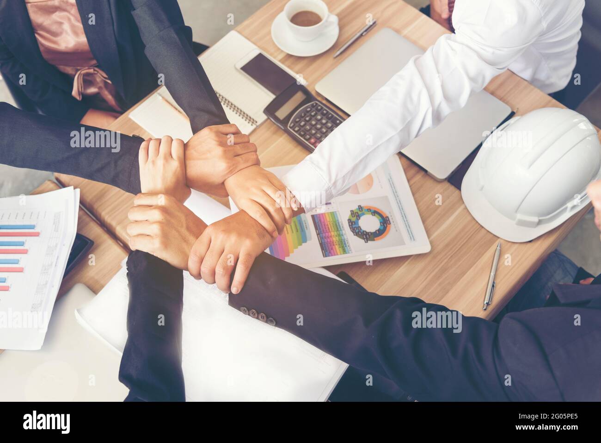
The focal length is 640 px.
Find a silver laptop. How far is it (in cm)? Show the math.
Position in the image: (432, 141)
Edges: (344, 60), (480, 143)
Size in pixels = √((480 − 344)² + (143 − 60)²) = 159 px
Real size ≈ 31.4 cm
Distance = focal length × real size ÷ size in pixels = 640 × 31.4 ÷ 159 = 126.4 cm
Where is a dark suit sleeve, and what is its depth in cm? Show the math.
Position in the image: (378, 333)
Edges: (248, 282), (503, 386)
Size in pixels = √((503 − 248)² + (386 − 282)²) = 275 px
Real size ≈ 43.3 cm
Distance = focal length × real size ÷ size in pixels = 640 × 43.3 ÷ 275 = 100.8 cm
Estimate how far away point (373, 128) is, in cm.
116.5
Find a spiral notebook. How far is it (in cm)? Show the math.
Position in the image: (223, 84)
Edges: (140, 126), (278, 62)
Size in pixels = √((278 − 140)² + (126 − 62)²) = 152 px
Real size ≈ 30.5 cm
Distance = focal length × real size ÷ size in pixels = 640 × 30.5 ÷ 152 = 128.4 cm
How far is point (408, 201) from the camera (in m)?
1.22
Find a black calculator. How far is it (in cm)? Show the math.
Position in the image: (303, 116)
Edges: (272, 99), (330, 132)
Size in pixels = √((330 − 272)² + (132 − 99)²) = 67 px
Real size ≈ 13.0 cm
Distance = focal length × real size ÷ size in pixels = 640 × 13.0 ÷ 67 = 124.2 cm
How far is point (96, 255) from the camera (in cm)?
120.3
